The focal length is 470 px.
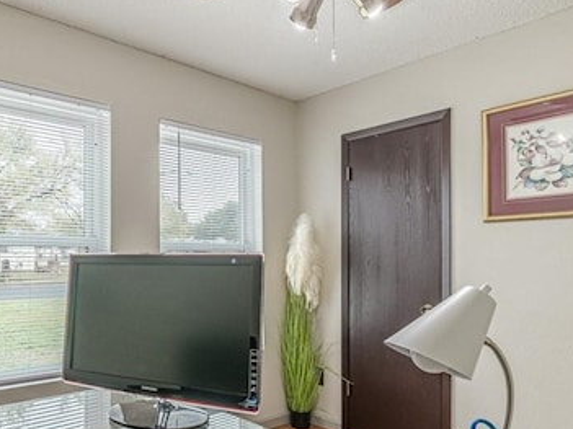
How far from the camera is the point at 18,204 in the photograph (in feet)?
7.06

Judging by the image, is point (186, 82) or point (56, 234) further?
point (186, 82)

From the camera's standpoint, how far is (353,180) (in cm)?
345

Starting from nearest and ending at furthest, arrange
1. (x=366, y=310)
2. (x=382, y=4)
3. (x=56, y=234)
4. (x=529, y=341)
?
(x=382, y=4) < (x=56, y=234) < (x=529, y=341) < (x=366, y=310)

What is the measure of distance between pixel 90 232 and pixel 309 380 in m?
1.89

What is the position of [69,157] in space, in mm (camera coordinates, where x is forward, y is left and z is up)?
(2379, 1160, 309)

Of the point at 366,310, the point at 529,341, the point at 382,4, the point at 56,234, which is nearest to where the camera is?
the point at 382,4

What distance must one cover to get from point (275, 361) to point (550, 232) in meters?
1.85

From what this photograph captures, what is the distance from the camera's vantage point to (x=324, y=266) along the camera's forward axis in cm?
354

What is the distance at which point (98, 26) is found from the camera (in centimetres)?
245

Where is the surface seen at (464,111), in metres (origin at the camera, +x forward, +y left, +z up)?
(3.03, -0.99, 0.57)

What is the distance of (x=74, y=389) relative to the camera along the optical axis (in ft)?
7.46

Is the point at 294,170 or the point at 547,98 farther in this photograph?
the point at 294,170

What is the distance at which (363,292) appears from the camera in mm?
3318

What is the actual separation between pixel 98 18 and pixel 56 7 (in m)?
0.21

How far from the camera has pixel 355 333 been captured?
333cm

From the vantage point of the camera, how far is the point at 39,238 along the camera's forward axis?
2.21 metres

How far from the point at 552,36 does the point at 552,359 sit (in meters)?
1.64

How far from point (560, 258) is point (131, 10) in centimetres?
248

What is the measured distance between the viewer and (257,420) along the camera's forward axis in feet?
10.6

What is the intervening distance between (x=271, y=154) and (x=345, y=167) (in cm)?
54

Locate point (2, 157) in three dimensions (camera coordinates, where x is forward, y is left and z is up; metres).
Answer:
(2.11, 1.38, 0.29)
